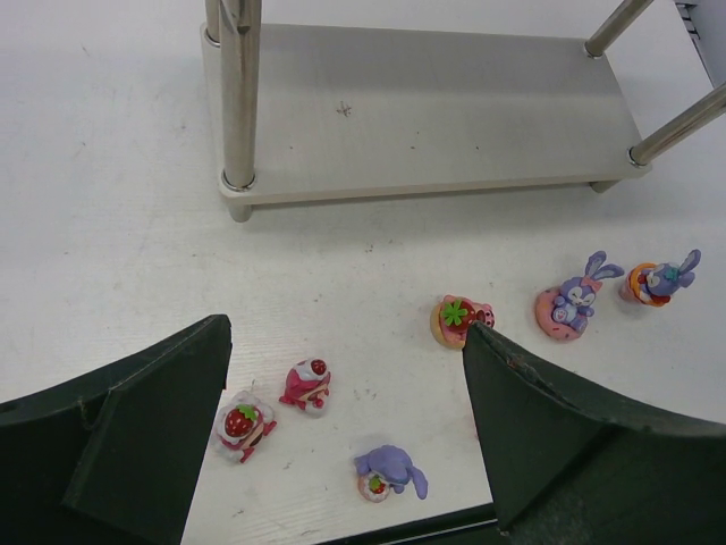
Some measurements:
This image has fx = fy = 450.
**Question:** Sliding the purple bunny at 575,298 away from the purple-blue bunny at 389,460? Push it left or right, as the camera sees it?
**Answer:** right

**Question:** If the purple-blue bunny at 389,460 is dragged toward the purple bunny at 575,298, which side of the purple-blue bunny at 389,460 trails, left or right?
**Answer:** left

**Question:** Measuring in pixels up from the bottom edge of the photo, is the purple bunny at 575,298 at a lesser height than the purple-blue bunny at 389,460?
**Answer:** no

